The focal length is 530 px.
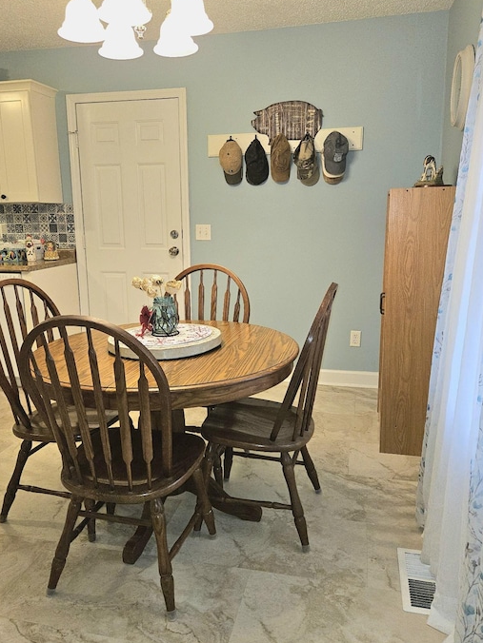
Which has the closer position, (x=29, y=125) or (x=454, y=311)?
(x=454, y=311)

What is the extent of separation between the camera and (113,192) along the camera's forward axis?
3958 mm

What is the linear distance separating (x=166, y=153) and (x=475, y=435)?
10.0 feet

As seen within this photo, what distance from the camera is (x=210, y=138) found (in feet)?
12.3

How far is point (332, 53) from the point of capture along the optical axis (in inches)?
138

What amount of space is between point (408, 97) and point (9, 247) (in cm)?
313

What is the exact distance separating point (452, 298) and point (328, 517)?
103 cm

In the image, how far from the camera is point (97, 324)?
4.64 ft

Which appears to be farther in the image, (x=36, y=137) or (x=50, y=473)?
(x=36, y=137)

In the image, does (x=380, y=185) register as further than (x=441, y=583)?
Yes

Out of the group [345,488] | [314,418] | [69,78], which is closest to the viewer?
[345,488]

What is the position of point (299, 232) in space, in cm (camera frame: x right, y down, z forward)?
(41, -63, 375)

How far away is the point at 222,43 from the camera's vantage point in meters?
3.63

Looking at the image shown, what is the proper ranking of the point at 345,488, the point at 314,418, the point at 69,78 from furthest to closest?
the point at 69,78
the point at 314,418
the point at 345,488

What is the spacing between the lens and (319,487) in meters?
2.35

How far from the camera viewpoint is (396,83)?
137 inches

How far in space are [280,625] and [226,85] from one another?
130 inches

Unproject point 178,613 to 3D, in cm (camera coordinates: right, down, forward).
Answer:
(-20, 92, 164)

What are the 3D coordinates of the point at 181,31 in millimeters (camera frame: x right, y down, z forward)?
(-207, -998, 1829)

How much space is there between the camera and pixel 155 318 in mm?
2046

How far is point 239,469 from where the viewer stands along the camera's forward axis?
104 inches

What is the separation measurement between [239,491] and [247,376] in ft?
3.01

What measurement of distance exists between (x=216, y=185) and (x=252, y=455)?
7.34ft
